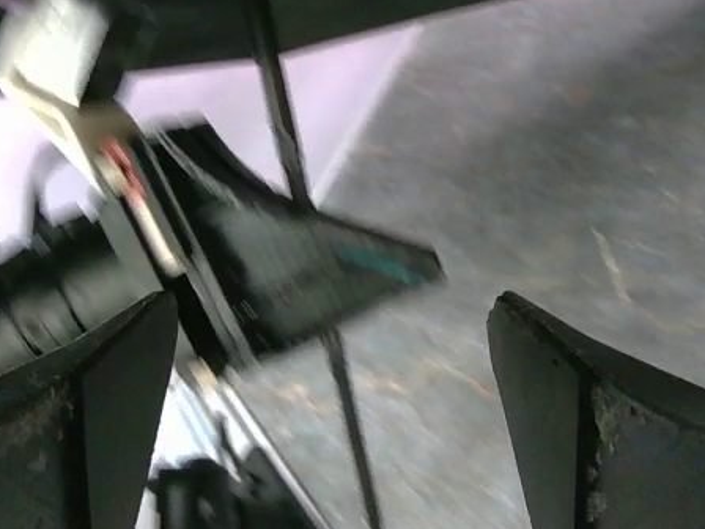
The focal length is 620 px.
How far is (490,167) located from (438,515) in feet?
1.004

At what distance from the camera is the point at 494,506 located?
458 mm

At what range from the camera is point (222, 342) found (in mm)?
232

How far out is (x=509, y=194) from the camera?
55.1 cm

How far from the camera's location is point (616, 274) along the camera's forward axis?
1.498 feet

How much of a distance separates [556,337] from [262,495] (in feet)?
1.840

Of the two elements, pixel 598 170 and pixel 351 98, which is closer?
pixel 598 170

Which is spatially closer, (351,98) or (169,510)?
(169,510)

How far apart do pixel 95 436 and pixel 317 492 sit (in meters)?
0.515

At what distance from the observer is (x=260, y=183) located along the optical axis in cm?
25.4

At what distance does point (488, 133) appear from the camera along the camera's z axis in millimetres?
594

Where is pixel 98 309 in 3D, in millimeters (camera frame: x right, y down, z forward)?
(-96, 17, 230)

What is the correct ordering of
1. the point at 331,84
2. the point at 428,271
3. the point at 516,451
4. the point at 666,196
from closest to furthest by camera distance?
1. the point at 516,451
2. the point at 428,271
3. the point at 666,196
4. the point at 331,84

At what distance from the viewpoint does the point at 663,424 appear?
7.4cm

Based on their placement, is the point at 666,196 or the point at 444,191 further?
the point at 444,191

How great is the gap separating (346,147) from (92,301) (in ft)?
1.792

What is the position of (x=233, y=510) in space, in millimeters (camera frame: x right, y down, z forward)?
(-99, 205, 521)

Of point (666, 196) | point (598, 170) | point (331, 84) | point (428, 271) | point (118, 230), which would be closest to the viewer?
point (118, 230)

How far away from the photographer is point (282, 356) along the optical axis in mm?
245

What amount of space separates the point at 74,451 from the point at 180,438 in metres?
0.713

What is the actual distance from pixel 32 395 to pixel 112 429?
0.024 m

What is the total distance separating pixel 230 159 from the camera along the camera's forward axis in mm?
251

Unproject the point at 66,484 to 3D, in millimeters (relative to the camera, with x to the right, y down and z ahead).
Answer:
(-42, 32, 90)
